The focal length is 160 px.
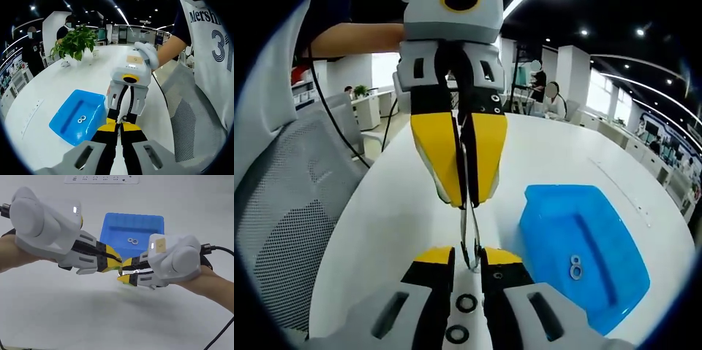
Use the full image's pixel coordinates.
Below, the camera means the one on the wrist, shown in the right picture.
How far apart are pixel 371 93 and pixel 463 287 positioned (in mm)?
4565

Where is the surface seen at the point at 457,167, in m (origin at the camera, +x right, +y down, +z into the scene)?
(-0.005, -0.005, 0.070)

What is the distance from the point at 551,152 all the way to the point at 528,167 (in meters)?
0.136

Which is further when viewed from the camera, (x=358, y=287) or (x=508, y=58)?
(x=508, y=58)

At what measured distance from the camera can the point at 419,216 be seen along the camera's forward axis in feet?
0.592

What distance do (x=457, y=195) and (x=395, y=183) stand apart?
194mm

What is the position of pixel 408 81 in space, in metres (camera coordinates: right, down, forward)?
(-0.035, -0.057, 0.073)

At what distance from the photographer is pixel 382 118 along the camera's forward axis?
3.402m

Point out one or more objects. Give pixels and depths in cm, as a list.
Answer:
- container (556, 212): 18.0 cm

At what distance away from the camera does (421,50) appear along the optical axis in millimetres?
81

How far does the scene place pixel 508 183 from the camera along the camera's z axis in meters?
0.247

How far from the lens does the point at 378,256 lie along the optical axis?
0.128 m

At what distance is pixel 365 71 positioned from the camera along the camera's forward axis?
9.838 ft

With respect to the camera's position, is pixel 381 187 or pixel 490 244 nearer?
pixel 490 244

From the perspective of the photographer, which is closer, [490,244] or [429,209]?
[490,244]

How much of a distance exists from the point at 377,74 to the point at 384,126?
7.350 ft

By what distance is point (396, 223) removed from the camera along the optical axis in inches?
6.63

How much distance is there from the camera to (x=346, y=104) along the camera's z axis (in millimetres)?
676
